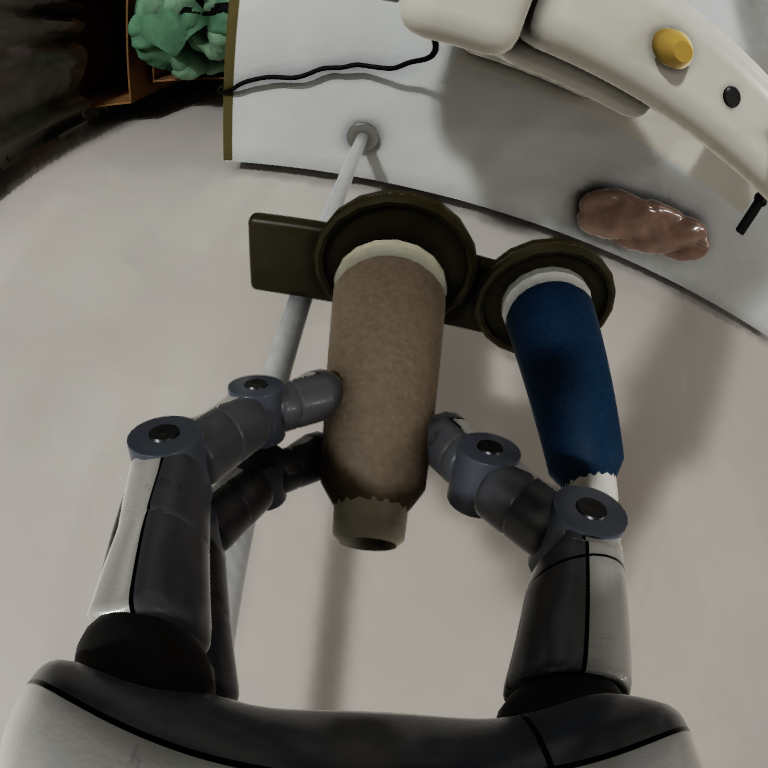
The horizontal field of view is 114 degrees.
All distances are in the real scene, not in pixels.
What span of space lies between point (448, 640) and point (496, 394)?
7.77 inches

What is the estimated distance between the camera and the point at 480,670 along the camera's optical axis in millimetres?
187

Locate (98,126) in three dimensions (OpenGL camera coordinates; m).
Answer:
(-0.636, 0.574, -0.550)

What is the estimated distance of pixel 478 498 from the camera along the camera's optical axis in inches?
3.76

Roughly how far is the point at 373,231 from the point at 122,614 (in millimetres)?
170

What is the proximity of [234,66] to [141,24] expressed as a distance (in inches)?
11.78

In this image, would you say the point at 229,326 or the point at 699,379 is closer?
the point at 229,326

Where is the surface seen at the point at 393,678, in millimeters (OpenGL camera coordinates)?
(6, -171, -178)

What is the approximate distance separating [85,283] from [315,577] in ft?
1.15

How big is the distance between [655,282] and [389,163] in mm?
491

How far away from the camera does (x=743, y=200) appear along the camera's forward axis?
1.200 ft

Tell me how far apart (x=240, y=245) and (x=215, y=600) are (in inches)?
14.66

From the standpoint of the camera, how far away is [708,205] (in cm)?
39.6

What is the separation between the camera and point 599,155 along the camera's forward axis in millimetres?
387

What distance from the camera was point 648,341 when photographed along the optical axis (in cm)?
42.4

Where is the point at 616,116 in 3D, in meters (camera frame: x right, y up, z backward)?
(0.292, 0.335, -0.337)

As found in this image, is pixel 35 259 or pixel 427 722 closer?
pixel 427 722

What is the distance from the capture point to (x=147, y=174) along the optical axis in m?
0.43

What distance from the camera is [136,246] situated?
13.32 inches

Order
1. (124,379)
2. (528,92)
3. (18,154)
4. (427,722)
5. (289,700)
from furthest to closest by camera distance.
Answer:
(18,154) → (528,92) → (124,379) → (289,700) → (427,722)

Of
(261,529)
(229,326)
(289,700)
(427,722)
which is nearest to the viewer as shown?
(427,722)

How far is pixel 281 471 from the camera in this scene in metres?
0.11

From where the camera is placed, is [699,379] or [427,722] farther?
[699,379]
